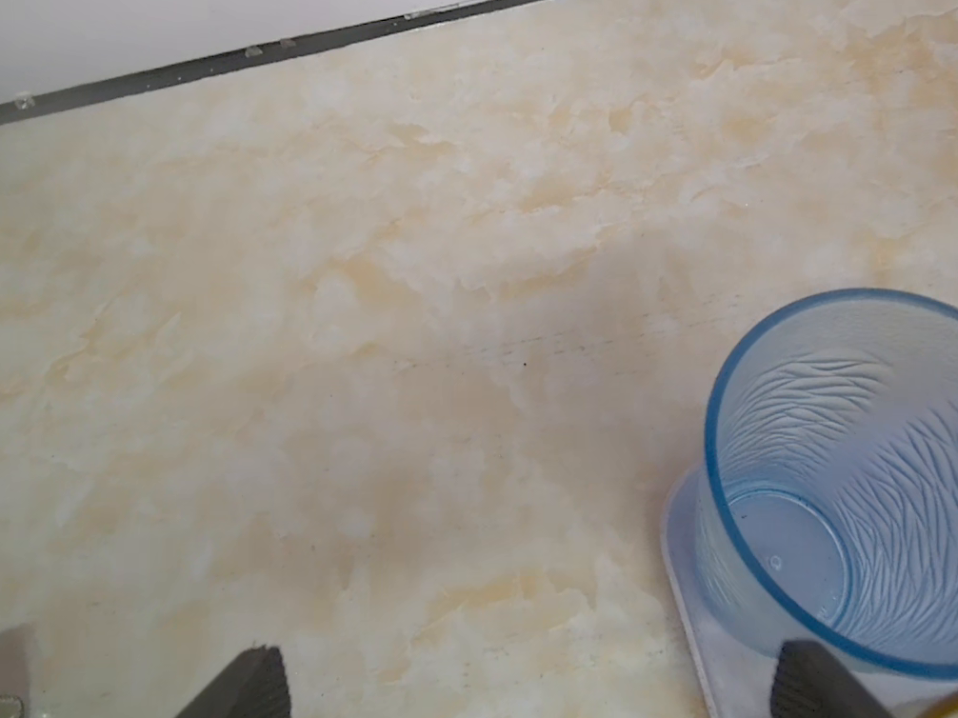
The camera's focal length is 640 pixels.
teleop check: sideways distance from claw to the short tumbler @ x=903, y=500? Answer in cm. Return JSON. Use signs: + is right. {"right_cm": 12.8}
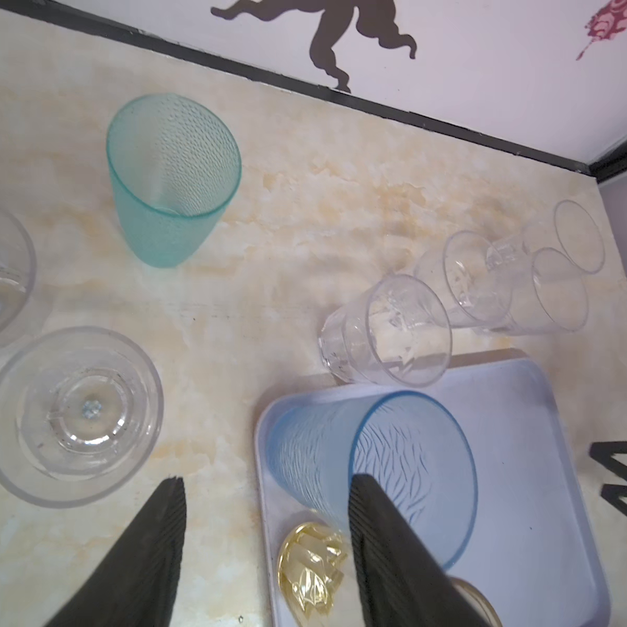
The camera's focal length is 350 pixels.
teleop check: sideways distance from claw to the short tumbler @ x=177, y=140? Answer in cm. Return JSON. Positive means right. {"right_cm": -5.7}
